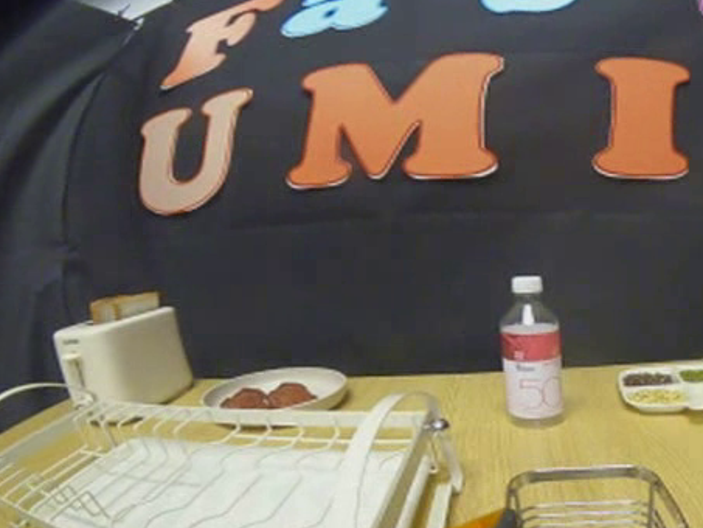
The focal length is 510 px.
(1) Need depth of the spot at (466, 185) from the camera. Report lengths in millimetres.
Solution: roughly 766 millimetres
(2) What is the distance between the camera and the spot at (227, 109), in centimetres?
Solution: roughly 90.5 centimetres
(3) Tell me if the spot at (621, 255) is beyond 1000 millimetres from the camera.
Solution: no
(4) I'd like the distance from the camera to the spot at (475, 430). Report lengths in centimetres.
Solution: roughly 50.1 centimetres
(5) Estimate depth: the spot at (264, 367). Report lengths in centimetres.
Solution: roughly 89.2 centimetres
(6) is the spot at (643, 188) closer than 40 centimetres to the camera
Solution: no
